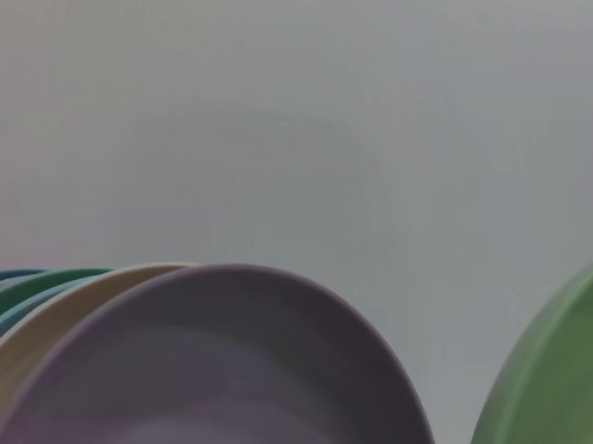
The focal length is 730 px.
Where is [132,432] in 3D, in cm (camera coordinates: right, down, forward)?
(-5.5, 7.1, 24.2)

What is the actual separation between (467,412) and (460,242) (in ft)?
0.380

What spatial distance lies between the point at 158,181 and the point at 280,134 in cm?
8.6

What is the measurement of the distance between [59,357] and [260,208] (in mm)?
258

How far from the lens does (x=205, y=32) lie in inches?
18.02

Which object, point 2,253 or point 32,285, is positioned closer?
point 32,285

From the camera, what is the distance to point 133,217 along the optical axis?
432 mm

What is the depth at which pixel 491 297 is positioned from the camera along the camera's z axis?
518 mm

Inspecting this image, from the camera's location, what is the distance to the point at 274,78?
0.472 meters

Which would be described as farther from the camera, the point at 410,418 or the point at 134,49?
the point at 134,49

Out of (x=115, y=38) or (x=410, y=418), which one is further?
(x=115, y=38)

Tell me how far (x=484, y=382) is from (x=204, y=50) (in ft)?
0.956

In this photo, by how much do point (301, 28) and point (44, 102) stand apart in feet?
0.559

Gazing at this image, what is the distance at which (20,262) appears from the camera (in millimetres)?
412

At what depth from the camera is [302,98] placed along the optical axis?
0.478 meters

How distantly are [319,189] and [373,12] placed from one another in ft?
0.421

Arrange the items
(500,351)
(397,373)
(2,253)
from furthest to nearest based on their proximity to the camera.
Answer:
(500,351), (2,253), (397,373)

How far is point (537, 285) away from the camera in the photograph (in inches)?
20.98

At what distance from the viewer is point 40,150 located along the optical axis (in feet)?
1.385

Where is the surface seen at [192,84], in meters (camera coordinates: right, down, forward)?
(-0.065, -0.086, 0.452)

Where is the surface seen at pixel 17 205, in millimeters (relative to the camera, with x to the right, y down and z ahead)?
(-161, -10, 416)

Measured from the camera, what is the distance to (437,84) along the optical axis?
51.5cm

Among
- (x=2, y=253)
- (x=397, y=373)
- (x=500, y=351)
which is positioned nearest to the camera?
(x=397, y=373)
